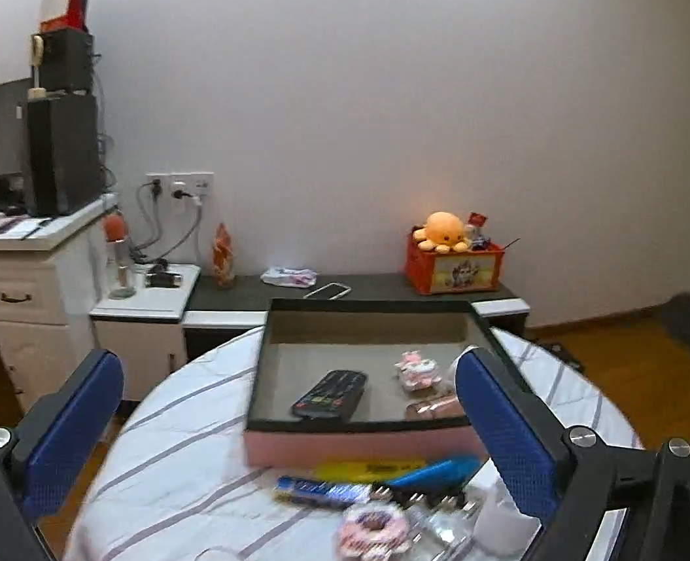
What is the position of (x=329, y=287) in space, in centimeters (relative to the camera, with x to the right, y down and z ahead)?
(-5.3, 2.3, 142.4)

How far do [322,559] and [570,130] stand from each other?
182.8 cm

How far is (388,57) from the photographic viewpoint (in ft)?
4.15

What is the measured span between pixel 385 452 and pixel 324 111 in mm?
1215

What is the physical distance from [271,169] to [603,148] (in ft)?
5.09

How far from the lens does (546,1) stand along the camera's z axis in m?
1.26

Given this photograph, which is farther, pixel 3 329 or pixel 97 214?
pixel 97 214

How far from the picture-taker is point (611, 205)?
5.574 ft

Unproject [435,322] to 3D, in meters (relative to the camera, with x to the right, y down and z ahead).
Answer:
(0.126, 0.059, 0.547)

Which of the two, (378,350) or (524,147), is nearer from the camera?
(378,350)

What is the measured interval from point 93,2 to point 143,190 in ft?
2.47

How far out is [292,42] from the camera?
46.72 inches

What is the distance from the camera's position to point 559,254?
173.3 cm

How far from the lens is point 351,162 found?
139.1cm

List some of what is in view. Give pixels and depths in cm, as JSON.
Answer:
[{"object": "round worktop", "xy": [177, 518], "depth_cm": 26.3}]

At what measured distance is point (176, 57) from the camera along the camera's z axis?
3.701 ft

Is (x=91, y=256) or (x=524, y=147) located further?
(x=524, y=147)

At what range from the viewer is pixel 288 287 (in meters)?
1.40
